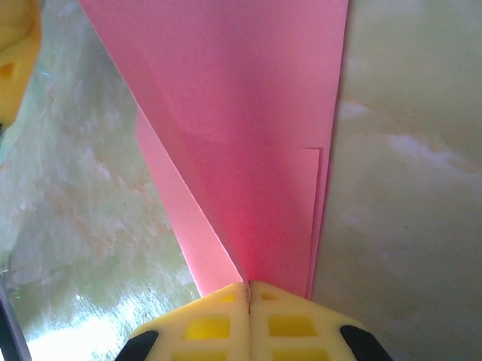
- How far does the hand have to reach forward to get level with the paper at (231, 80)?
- 40 millimetres
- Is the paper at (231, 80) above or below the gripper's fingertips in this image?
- above
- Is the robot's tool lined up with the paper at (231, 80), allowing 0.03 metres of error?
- nope
